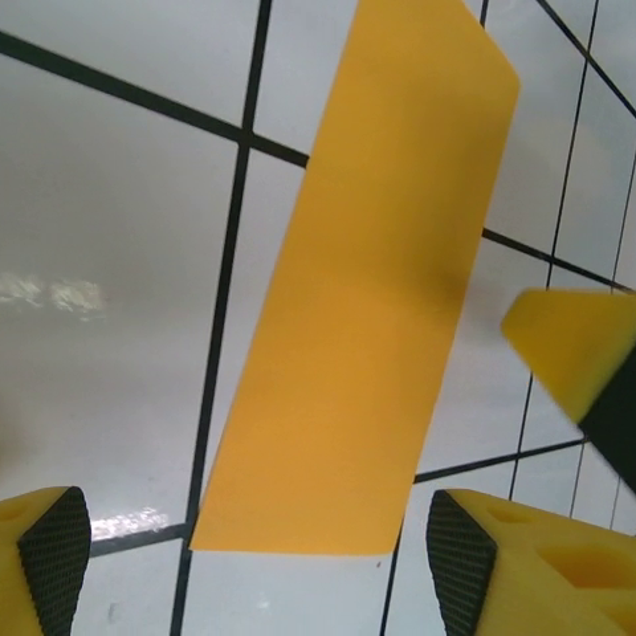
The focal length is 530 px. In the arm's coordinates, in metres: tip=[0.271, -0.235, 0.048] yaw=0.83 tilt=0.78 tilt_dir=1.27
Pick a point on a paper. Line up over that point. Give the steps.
Paper: at (359, 305)
Where the gripper would land: (146, 447)
Error right in the image: about 0.076 m
Error up in the image: about 0.028 m
Image right, in the arm's axes = (cos(yaw), sin(yaw)) = (cos(0.83), sin(0.83)) = (0.675, 0.738)
Image up, in the arm's axes = (-sin(yaw), cos(yaw)) = (-0.738, 0.675)
Move = error right * image right + error up * image up = 0.076 * (0.675, 0.738) + 0.028 * (-0.738, 0.675) = (0.031, 0.075) m
Target = tip + move = (0.271, -0.235) + (0.031, 0.075) = (0.302, -0.160) m
Length of the move = sqrt(0.031^2 + 0.075^2) = 0.081 m
Lined up before moving (within 0.02 m)? 0.081 >= 0.02, so no
